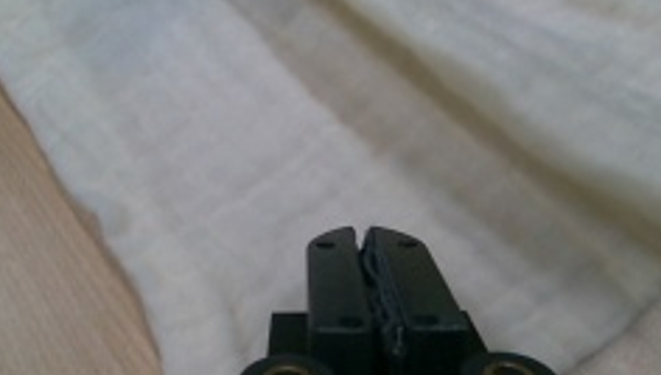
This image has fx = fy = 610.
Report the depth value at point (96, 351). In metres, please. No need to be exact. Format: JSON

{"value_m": 0.12}

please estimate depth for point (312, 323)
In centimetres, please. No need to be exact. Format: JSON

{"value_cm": 7}

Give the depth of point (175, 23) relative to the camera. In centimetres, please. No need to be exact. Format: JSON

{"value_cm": 16}

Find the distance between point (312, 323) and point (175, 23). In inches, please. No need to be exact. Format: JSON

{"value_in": 4}

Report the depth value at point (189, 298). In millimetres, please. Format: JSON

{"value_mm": 122}

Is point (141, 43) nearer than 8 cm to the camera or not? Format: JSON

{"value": false}

